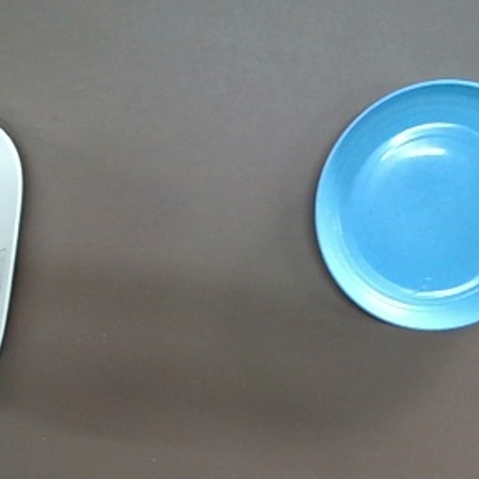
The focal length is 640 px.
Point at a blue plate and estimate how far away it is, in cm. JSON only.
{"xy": [441, 187], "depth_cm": 52.5}
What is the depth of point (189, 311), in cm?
56.1
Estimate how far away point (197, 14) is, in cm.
50.3
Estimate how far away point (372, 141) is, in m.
0.512
